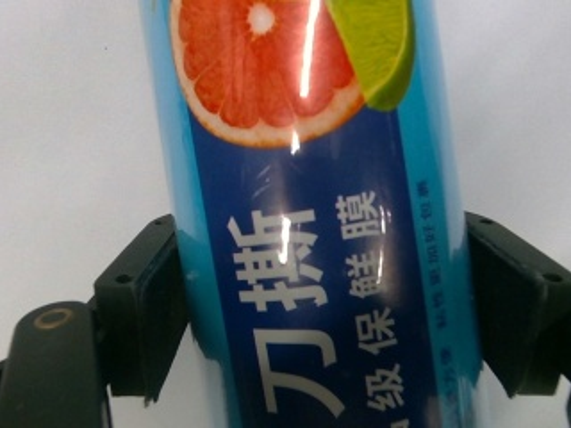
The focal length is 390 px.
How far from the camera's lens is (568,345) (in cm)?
6.5

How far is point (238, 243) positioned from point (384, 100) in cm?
2.6

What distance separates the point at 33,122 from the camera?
0.372 ft

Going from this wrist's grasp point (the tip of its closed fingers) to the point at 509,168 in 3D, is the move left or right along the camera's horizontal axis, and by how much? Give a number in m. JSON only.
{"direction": "right", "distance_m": 0.058}

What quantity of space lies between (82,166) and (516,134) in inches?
5.06

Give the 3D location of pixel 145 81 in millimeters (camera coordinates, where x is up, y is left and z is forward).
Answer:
(39, 41, 112)

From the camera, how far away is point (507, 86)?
11.3 centimetres

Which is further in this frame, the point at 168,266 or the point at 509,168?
the point at 509,168

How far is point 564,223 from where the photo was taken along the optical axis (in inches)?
4.56

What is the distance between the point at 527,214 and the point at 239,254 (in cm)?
10.1

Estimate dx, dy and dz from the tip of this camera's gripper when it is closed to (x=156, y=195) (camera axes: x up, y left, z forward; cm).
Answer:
(1.3, 4.6, 0.1)

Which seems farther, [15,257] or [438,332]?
[15,257]

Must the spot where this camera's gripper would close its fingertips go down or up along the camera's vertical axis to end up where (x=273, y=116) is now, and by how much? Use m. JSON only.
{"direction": "up", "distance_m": 0.020}

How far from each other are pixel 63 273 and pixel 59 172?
1.22 inches

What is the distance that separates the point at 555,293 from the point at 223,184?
0.06 m

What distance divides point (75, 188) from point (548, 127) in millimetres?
141

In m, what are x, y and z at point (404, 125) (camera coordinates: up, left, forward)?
(0.011, -0.015, 0.048)

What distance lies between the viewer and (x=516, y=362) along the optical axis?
6.9 cm

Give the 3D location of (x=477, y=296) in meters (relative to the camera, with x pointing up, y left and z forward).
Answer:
(-0.017, -0.039, 0.078)

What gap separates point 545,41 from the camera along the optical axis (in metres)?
0.11

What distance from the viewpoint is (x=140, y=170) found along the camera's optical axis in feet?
0.38

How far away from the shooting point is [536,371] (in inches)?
2.68

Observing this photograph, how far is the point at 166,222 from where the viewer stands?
91mm

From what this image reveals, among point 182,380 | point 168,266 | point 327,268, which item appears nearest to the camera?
point 327,268

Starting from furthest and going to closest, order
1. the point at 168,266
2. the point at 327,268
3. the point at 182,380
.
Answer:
1. the point at 182,380
2. the point at 168,266
3. the point at 327,268

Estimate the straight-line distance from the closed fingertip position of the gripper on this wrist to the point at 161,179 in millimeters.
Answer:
48
